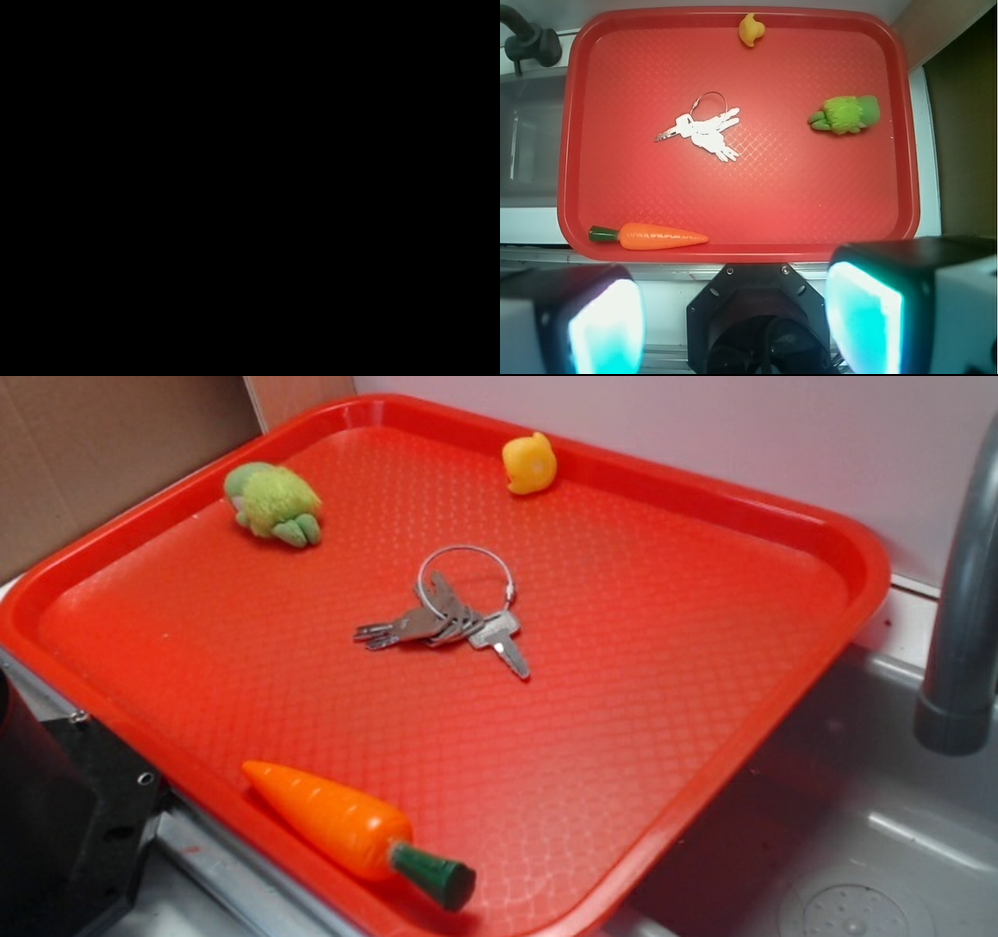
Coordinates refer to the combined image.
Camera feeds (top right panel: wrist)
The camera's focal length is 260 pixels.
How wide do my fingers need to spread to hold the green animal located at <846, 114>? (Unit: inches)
1.6 inches

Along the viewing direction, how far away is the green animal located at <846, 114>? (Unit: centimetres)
27.6 centimetres

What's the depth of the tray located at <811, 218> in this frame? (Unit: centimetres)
29.7 centimetres

